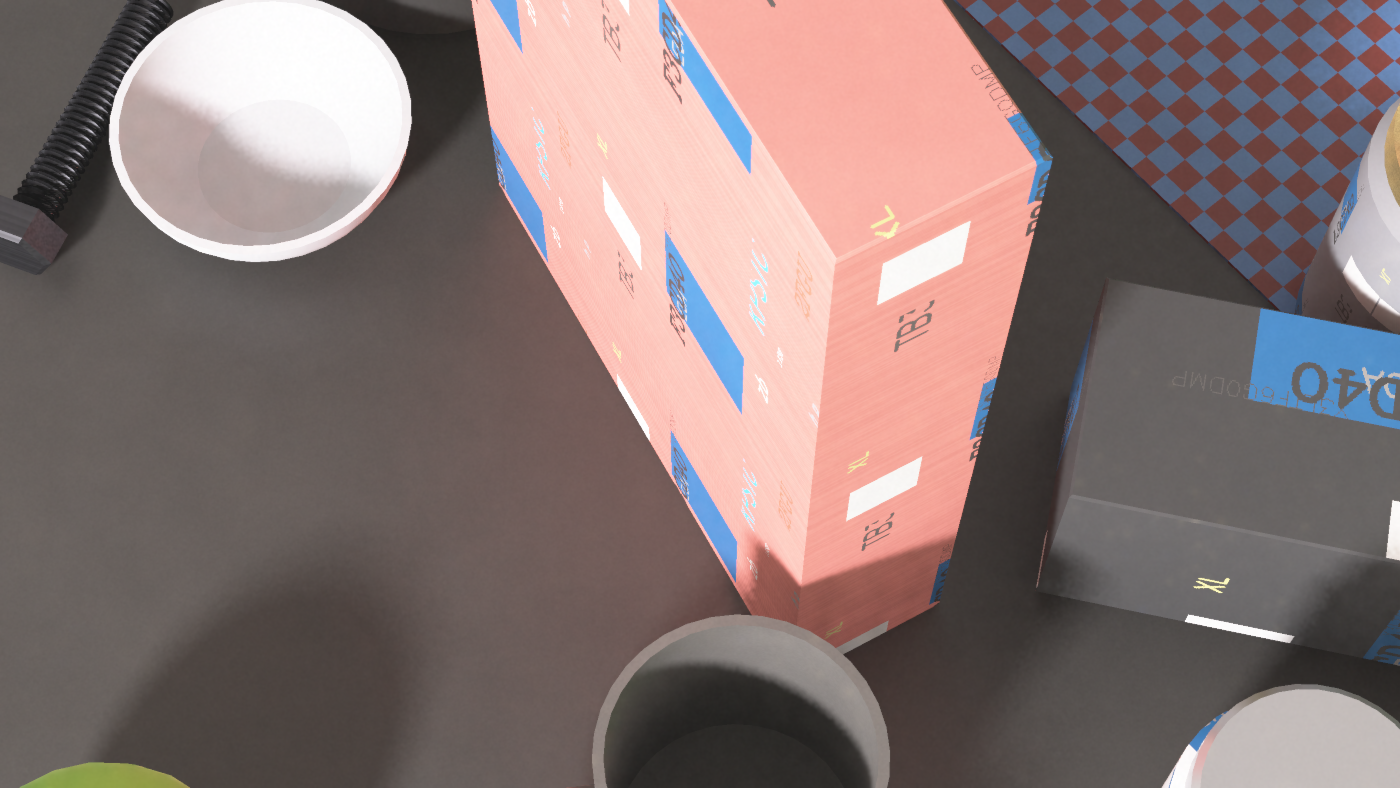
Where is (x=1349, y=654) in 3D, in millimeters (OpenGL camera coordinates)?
(197, -79, -753)

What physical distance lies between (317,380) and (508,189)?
0.289 ft

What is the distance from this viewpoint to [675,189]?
1.969 feet

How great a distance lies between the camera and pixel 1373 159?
2.324 feet

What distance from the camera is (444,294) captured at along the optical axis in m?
0.81

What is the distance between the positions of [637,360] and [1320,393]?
0.653 feet

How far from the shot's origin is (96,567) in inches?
30.25

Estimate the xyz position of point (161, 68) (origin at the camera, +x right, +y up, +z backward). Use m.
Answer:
(-0.177, 0.107, -0.815)

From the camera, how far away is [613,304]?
73.7 centimetres

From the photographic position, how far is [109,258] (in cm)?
81.3

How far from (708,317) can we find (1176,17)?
294mm

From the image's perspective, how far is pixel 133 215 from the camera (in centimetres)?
82.0

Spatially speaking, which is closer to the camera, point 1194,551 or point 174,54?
point 1194,551

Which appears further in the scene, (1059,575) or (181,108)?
(181,108)

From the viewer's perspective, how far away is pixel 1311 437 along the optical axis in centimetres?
70.0

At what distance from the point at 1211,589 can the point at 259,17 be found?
0.36 metres

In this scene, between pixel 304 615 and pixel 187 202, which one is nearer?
pixel 304 615
